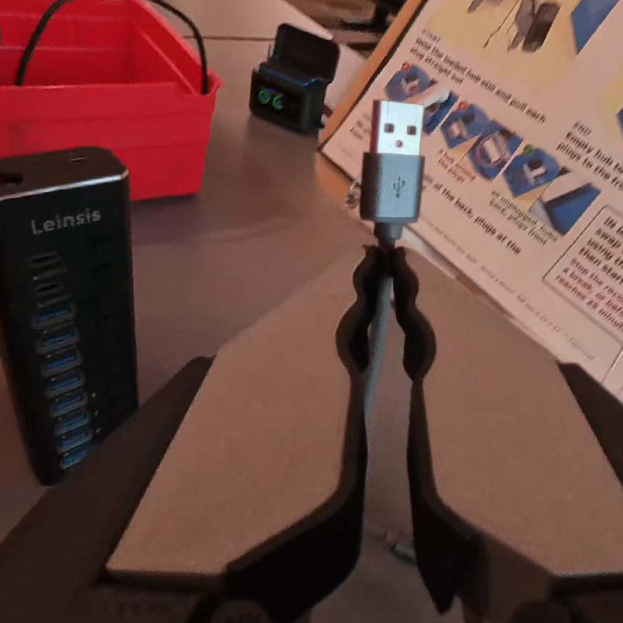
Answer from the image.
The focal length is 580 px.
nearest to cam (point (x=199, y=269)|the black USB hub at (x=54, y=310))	The black USB hub at (x=54, y=310)
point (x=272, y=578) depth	3 inches
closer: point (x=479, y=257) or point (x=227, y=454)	Point (x=227, y=454)
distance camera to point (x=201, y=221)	19 inches
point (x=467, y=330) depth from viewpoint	4 inches
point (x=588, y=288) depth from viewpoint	12 inches
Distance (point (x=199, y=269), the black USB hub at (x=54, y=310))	8 inches
